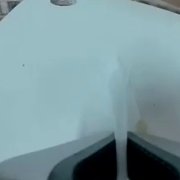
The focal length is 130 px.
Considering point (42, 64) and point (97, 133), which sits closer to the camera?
point (97, 133)

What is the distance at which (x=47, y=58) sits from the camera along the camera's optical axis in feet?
0.534

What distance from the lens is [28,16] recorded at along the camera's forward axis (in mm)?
209

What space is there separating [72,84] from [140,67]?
0.095 m

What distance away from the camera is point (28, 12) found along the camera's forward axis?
0.712 ft

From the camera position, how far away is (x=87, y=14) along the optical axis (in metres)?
0.230

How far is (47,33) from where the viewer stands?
188 millimetres

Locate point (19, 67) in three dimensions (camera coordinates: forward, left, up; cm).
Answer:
(15.2, 8.6, 2.4)

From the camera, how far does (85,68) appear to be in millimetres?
159

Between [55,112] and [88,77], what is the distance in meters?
0.053

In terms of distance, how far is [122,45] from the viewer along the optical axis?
0.189 m

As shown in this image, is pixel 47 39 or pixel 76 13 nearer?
pixel 47 39

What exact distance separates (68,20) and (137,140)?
0.701 feet

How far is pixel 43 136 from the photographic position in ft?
0.383

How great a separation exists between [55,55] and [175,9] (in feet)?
1.342

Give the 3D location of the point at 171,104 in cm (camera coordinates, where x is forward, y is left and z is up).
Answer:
(14.0, -9.9, -2.1)

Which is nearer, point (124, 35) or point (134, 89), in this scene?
point (134, 89)
